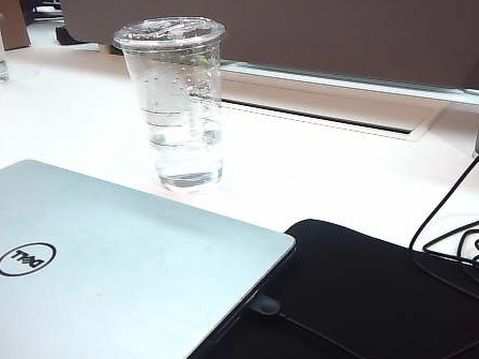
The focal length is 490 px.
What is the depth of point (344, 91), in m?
0.719
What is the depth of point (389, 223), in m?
0.410
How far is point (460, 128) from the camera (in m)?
0.579
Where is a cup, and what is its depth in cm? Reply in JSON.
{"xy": [171, 54], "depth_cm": 39.0}
